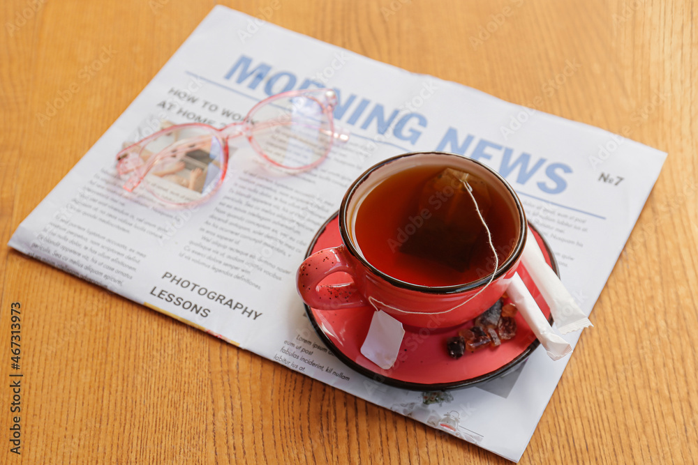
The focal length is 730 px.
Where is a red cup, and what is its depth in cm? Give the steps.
Position in the image: (399, 290)
Edges: (299, 286), (527, 229)
Apparent span = √((527 - 299)² + (286 - 229)²) = 235 px
Real span ≈ 12.3 cm
Depth = focal length × real span / apparent span = 730 × 12.3 / 235 = 38.2 cm
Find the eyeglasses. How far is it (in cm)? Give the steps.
Position in the image: (206, 147)
Edges: (123, 176), (332, 118)
Apparent span = √((332 - 123)² + (176 - 118)²) = 217 px
Real span ≈ 15.5 cm
Depth = focal length × real span / apparent span = 730 × 15.5 / 217 = 52.1 cm
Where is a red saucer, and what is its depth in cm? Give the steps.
Position in the image: (416, 341)
Edges: (309, 318), (529, 353)
Apparent span = √((529 - 309)² + (353 - 318)²) = 223 px
Real span ≈ 12.2 cm
Depth = focal length × real span / apparent span = 730 × 12.2 / 223 = 39.9 cm
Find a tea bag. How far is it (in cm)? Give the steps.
Position in the image: (449, 218)
Edges: (434, 259), (465, 173)
Apparent span = √((465 - 434)² + (259 - 173)²) = 91 px
Real span ≈ 5.2 cm
Depth = focal length × real span / apparent span = 730 × 5.2 / 91 = 41.7 cm
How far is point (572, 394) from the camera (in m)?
0.41
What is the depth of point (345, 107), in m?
0.54
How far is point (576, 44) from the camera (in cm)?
55.0
